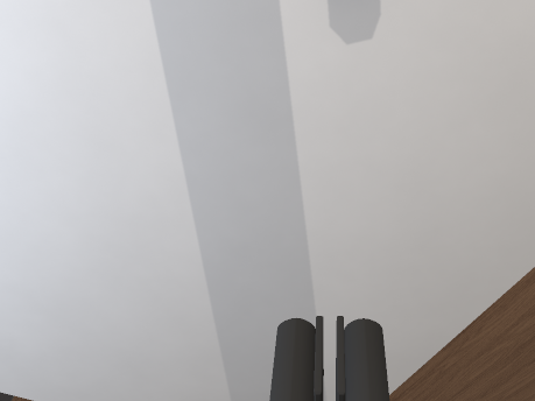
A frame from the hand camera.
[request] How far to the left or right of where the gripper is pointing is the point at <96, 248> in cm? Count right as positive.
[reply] -18.5
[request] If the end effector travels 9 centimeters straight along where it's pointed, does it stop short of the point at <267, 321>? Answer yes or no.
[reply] Yes
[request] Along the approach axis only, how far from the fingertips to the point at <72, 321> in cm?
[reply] 21.1
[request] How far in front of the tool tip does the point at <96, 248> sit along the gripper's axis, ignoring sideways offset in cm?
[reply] 21.1
